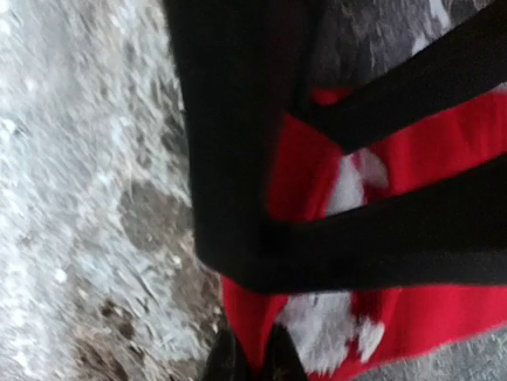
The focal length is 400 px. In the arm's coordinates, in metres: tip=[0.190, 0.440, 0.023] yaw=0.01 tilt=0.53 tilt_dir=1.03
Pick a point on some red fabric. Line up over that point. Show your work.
Red fabric: pixel (425, 317)
Where the gripper would land: (233, 280)
Offset right in the image ≈ 0.062 m
Offset up in the image ≈ -0.025 m
Image right, in the arm's axes = (cos(yaw), sin(yaw)) = (cos(0.01), sin(0.01)) = (1.000, 0.010)
Image up, in the arm's axes = (-sin(yaw), cos(yaw)) = (-0.010, 1.000)
Move = offset right * image right + offset up * image up = 0.062 * (1.000, 0.010) + (-0.025) * (-0.010, 1.000) = (0.062, -0.024) m
Target = tip + move = (0.190, 0.440) + (0.062, -0.024) = (0.252, 0.416) m
Length of the move = sqrt(0.062^2 + (-0.024)^2) = 0.066 m
Lined up before the move (within 0.02 m)? 0.066 >= 0.02, so no
